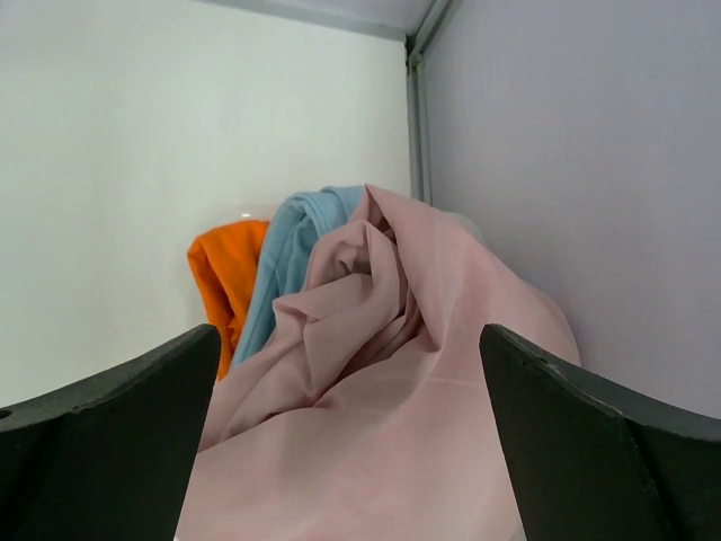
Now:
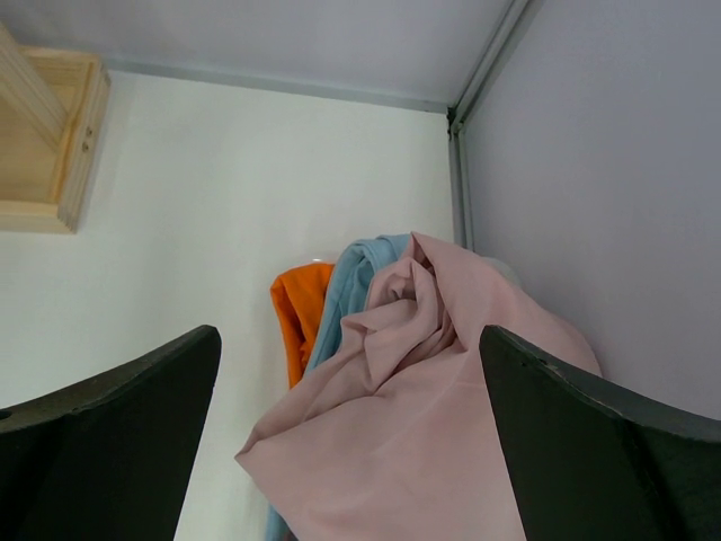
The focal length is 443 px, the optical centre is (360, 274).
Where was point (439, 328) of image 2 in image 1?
[402, 313]
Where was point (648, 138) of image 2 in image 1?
[651, 71]
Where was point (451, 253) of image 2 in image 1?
[415, 212]
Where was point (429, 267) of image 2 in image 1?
[388, 231]
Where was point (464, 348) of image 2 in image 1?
[434, 340]
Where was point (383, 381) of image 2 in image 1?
[329, 385]
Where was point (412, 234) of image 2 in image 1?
[367, 188]
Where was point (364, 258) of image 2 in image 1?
[305, 216]
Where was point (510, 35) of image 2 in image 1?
out of view
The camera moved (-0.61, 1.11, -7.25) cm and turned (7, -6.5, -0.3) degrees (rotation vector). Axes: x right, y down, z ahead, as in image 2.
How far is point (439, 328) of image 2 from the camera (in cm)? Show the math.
Match in image 1: (402, 313)
Lens distortion: small
With the camera's turn undone = (402, 313) rotated by (-7, 6.5, 0.3) degrees = (454, 370)
Parallax in y = 370 - 328 = 42 px
Pixels from centre = 370 - 274 = 96 px
Depth = (focal length · move down - pixels from centre · move ahead) / parallax = (443 · 1.11 - 96 · (-7.25)) / 42 = (491.73 - (-696)) / 42 = 1187.73 / 42 = 28.3 cm
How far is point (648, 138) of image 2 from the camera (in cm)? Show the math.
Match in image 1: (651, 71)
Lens distortion: small
With the camera's turn undone = (651, 71) rotated by (-7, 6.5, 0.3) degrees = (713, 121)
Parallax in x = 713 - 648 = 65 px
Pixels from centre = 713 - 360 = 353 px
Depth = (focal length · move right - pixels from centre · move ahead) / parallax = (443 · (-0.61) - 353 · (-7.25)) / 65 = (-270.23 - (-2559.25)) / 65 = 2289.02 / 65 = 35.2 cm
